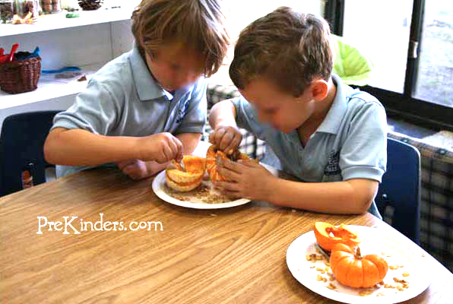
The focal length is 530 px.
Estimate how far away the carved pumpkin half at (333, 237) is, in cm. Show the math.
Endpoints: (314, 236), (357, 236)
True size ≈ 8.0 cm
Size in the image = 357 - 314 = 43 px
Depth = focal length × true size / size in the image = 530 × 8.0 / 43 = 98.6 cm
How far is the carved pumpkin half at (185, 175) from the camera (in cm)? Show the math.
Endpoints: (165, 173), (205, 173)
True size ≈ 9.4 cm
Size in the image = 205 - 165 = 40 px
Depth = focal length × true size / size in the image = 530 × 9.4 / 40 = 124.5 cm
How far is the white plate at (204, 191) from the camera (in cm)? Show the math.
Endpoints: (152, 180), (246, 203)
True size ≈ 21.5 cm
Size in the image = √((246 - 152)² + (203 - 180)²) = 97 px
Depth = focal length × true size / size in the image = 530 × 21.5 / 97 = 117.5 cm
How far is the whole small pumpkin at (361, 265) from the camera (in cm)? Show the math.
Endpoints: (329, 265), (388, 265)
True size ≈ 9.8 cm
Size in the image = 388 - 329 = 59 px
Depth = focal length × true size / size in the image = 530 × 9.8 / 59 = 88.0 cm
